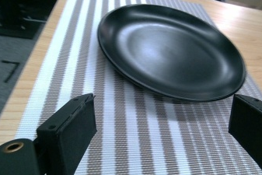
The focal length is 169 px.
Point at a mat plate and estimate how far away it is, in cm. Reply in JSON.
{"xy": [169, 50], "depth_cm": 26.5}
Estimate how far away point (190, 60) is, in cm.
25.6
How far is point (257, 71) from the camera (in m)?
0.286
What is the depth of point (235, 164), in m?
0.168
